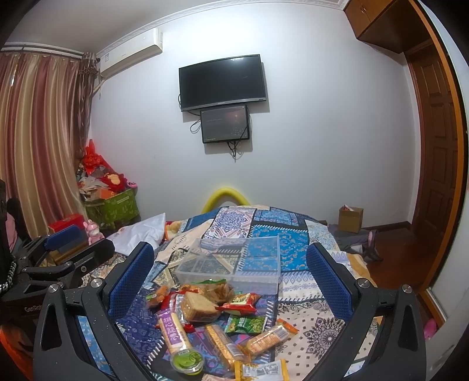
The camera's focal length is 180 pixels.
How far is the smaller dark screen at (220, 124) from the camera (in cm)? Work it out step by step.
Real span ≈ 40.7 cm
Edge pixels: (200, 127), (250, 122)
Span in the image = √((250 − 200)² + (127 − 122)²) = 50 px
Depth = focal length × real span ÷ span in the image = 180 × 40.7 ÷ 50 = 146.5 cm
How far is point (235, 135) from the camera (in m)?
1.403
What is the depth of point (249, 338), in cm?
26.2
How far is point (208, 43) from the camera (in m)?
1.261
